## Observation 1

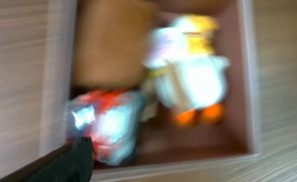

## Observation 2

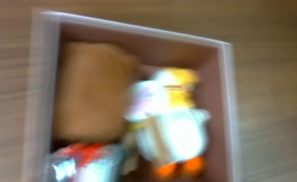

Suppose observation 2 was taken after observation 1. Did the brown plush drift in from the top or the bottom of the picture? the top
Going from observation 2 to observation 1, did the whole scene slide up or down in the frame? up
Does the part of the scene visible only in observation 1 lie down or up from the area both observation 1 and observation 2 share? down
